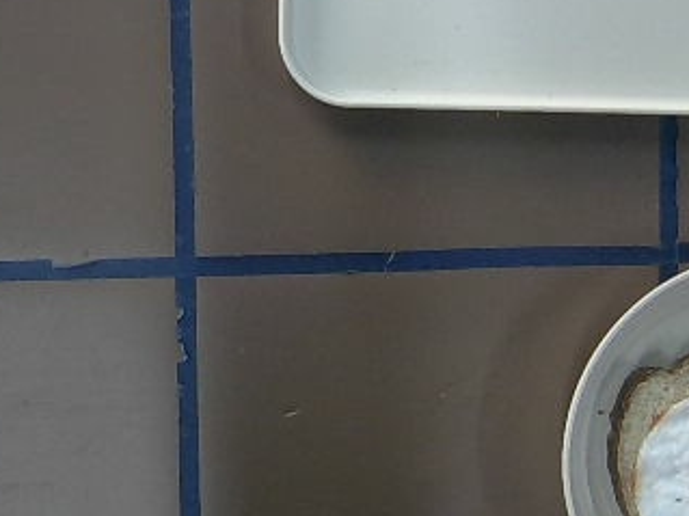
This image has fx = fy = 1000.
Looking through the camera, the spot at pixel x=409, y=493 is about 49.8cm away.
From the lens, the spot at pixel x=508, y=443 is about 50.5cm away.
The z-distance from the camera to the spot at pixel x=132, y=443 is 47.8cm.
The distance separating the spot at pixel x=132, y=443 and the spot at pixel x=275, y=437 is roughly 7.0cm.
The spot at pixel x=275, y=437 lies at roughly 48.8cm from the camera.
